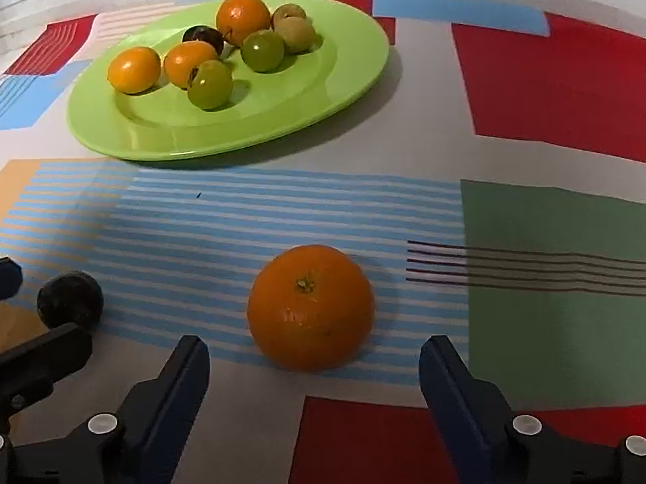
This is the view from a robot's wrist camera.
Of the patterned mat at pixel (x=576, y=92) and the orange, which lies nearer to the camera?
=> the orange
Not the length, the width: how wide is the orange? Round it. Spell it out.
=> four centimetres
